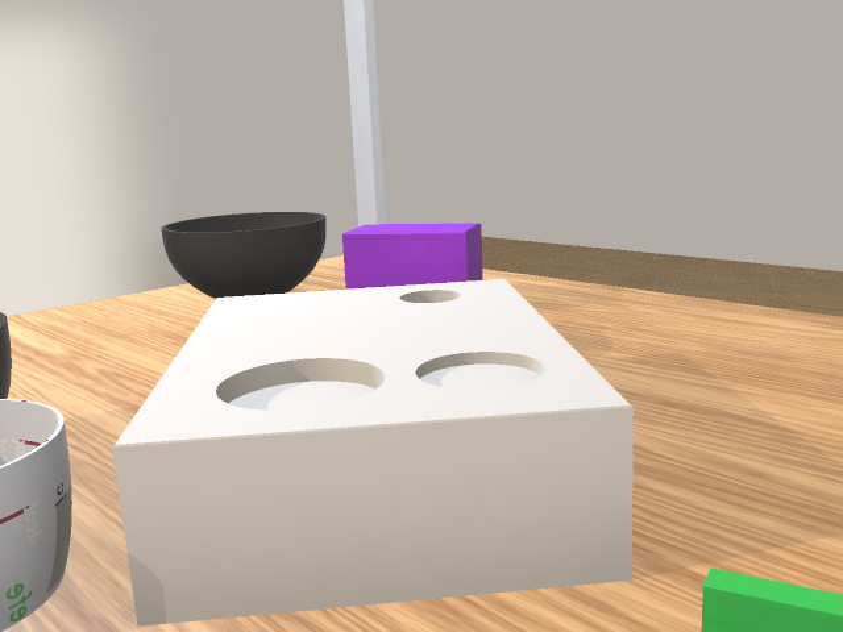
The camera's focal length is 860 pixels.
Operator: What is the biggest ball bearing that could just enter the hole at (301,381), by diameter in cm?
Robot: 4.9 cm
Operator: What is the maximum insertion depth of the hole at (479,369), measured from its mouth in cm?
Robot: 0.4 cm
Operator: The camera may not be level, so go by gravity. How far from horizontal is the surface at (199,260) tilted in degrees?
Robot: 76 degrees
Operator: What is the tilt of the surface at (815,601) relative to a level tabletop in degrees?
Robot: 0 degrees
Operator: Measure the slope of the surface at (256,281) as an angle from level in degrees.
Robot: 51 degrees
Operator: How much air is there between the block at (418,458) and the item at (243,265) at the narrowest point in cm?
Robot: 20.8 cm
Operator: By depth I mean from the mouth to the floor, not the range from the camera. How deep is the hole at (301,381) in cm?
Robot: 0.8 cm
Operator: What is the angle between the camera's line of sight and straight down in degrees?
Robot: 77 degrees
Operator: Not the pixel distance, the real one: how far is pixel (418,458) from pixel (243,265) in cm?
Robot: 39.8 cm
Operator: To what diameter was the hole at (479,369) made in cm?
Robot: 3.9 cm
